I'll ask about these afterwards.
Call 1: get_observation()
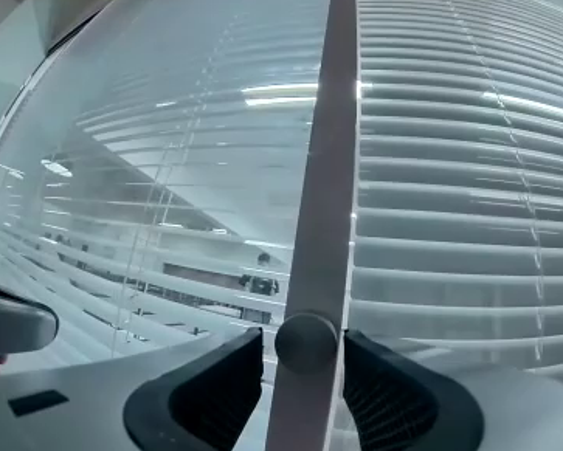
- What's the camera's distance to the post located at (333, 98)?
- About 16.5cm.
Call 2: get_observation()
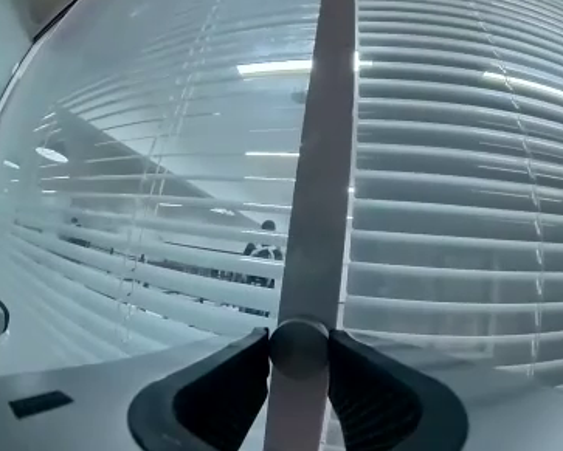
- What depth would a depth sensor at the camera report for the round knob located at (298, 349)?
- About 11.4cm.
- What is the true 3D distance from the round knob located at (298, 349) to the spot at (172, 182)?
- About 18.2cm.
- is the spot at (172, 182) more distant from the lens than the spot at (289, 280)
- Yep.
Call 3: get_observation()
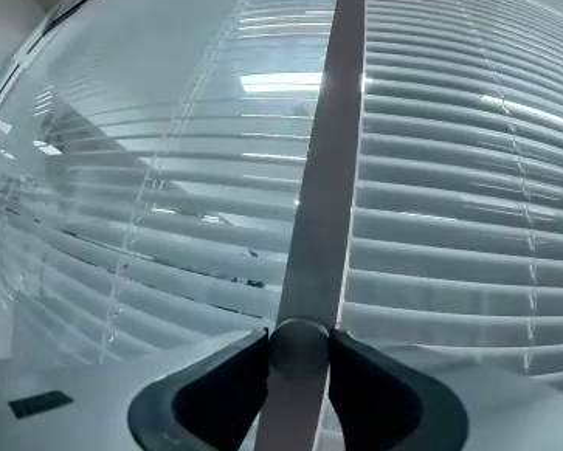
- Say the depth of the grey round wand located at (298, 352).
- About 11.5cm.
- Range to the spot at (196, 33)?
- About 26.2cm.
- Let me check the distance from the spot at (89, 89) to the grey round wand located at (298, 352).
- About 47.4cm.
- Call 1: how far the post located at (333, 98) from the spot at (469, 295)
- About 17.2cm.
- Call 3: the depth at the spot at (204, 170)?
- About 19.9cm.
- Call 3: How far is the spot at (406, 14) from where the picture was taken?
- About 20.3cm.
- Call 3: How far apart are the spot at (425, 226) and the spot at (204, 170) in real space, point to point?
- About 18.3cm.
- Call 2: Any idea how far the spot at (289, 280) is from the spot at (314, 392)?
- About 6.7cm.
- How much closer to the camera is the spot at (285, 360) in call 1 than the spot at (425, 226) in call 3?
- 3.0cm.
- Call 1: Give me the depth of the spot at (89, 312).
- About 19.8cm.
